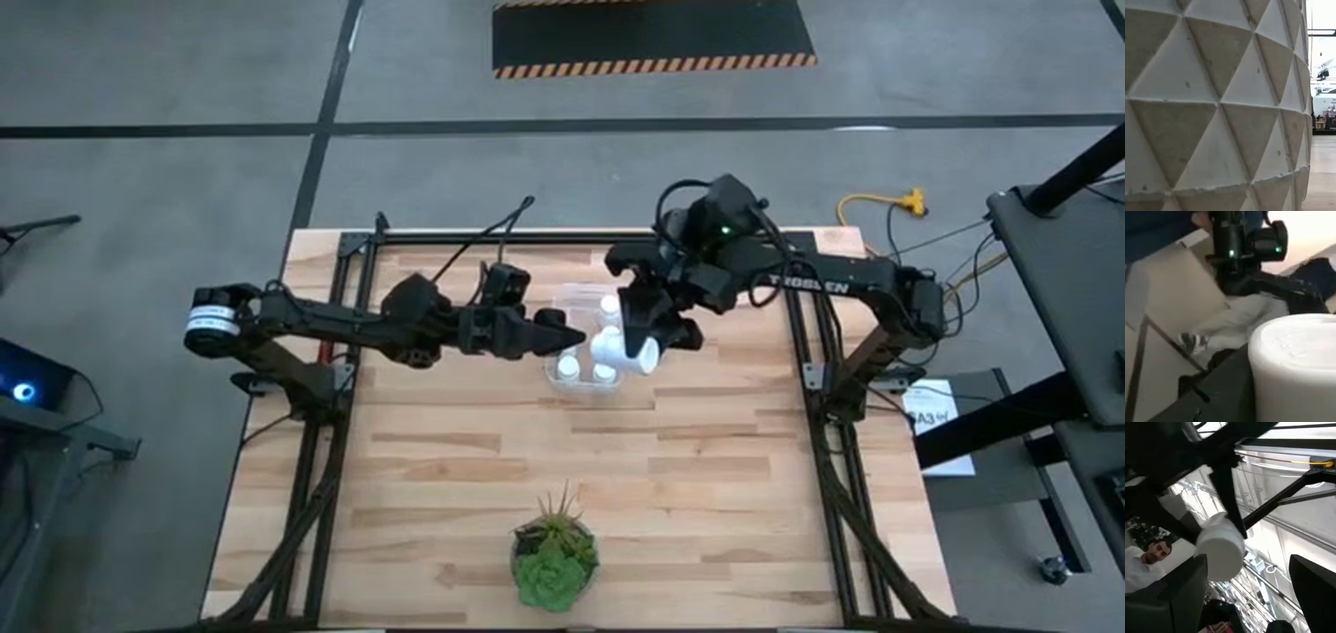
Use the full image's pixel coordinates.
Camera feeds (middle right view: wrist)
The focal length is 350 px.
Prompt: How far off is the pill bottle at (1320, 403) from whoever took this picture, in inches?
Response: Approx. 3.0 inches.

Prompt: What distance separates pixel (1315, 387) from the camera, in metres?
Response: Approx. 0.076 metres.

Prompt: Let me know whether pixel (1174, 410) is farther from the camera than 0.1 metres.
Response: Nope.

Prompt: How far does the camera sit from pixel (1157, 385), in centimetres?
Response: Approx. 248.2 centimetres.

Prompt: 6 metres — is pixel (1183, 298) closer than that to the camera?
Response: Yep.

